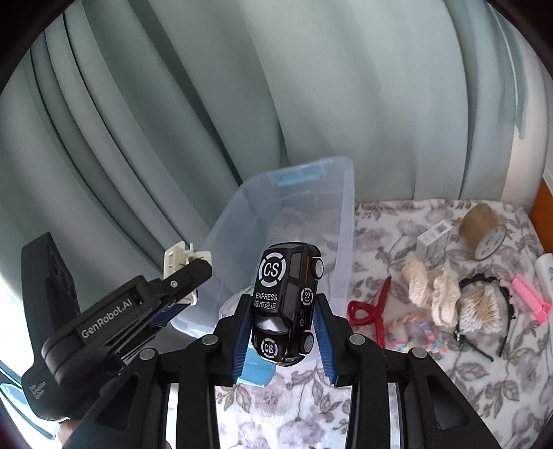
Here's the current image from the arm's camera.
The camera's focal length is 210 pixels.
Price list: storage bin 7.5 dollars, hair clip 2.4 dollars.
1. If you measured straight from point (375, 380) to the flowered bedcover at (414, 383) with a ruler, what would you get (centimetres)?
1.7 cm.
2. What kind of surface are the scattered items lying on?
A pale cloth with a floral pattern
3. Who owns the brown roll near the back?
I can't tell from the photo who owns it.
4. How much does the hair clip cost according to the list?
The hair clip costs 2.4 dollars.
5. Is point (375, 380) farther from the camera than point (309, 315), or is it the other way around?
Point (309, 315).
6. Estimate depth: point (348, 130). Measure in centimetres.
31.4 cm.
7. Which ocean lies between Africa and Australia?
The Indian Ocean lies between Africa and Australia.
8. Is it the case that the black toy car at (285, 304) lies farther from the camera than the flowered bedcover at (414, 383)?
Yes.
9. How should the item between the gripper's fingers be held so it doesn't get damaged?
Gently but firmly, by its sides
